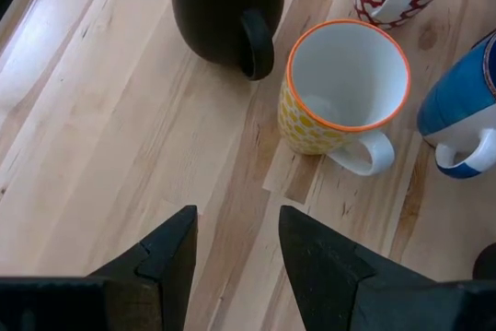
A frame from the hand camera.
### Of the yellow-dotted mug located at <345, 88> or the blue mug located at <464, 109>, which would a right-moving sweep hit last?
a: the yellow-dotted mug
b: the blue mug
b: the blue mug

### To correct an aim that landed on the yellow-dotted mug located at <345, 88> when the blue mug located at <464, 109> was the target, which way in the image should it move, left or right?
a: right
b: left
a: right

### Which side of the red-and-white patterned mug located at <386, 13> is its near side to the gripper, right or left, as the camera sees it?
a: left
b: right
a: left

### In an upside-down mirrored copy of this picture, flipped only top to bottom, which half holds the red-and-white patterned mug located at <386, 13>: left or right?
a: left
b: right
b: right

